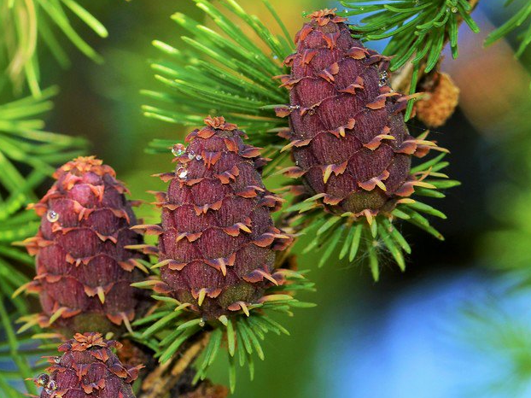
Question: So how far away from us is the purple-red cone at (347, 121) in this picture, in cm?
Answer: 23.1 cm

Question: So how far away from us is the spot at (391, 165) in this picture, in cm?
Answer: 23.3 cm

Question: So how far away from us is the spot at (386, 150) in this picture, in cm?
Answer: 23.2 cm

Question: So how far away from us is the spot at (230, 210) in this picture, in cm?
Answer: 22.9 cm

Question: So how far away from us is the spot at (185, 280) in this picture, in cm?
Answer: 23.0 cm

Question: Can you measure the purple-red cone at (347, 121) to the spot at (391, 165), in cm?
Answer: 0.9 cm

